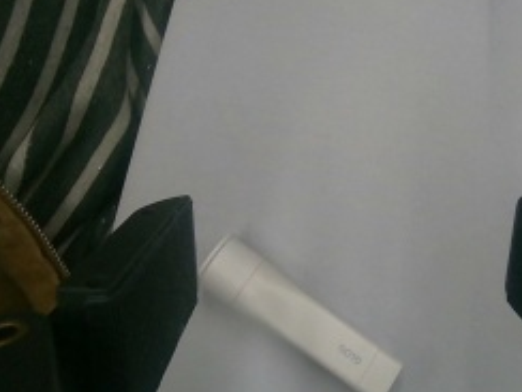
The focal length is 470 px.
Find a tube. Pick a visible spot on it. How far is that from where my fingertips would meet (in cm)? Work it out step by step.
Where the fingertips would meet: pixel (340, 222), depth ≈ 11.2 cm
Tube: pixel (300, 318), depth ≈ 18.2 cm
Ahead = object depth - fingertip depth = 18.2 - 11.2 = 7.0 cm
Right of the fingertips ≈ -1.0 cm
Down from the fingertips ≈ 4.2 cm
Straight-line distance = sqrt(ahead^2 + right^2 + down^2) = sqrt(7.0^2 + (-1.0)^2 + 4.2^2) = 8.2 cm
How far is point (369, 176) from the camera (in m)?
0.225
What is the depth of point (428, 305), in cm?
21.1
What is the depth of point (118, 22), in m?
0.248
